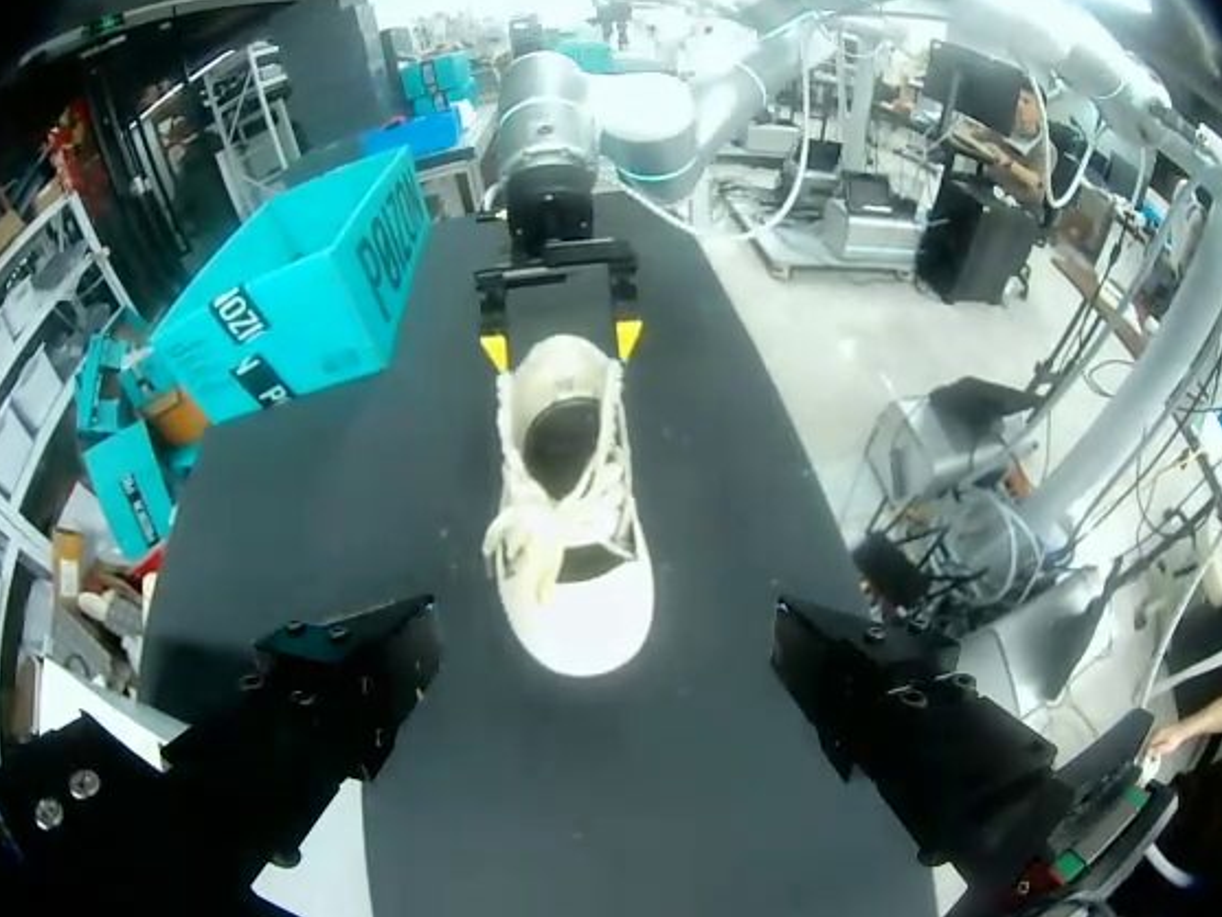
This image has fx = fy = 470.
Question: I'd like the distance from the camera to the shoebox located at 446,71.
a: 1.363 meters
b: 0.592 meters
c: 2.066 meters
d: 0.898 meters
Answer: a

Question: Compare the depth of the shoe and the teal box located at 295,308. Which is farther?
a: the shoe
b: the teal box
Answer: b

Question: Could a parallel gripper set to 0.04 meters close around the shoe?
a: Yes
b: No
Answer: b

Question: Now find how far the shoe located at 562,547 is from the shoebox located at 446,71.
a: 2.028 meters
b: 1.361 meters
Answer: a

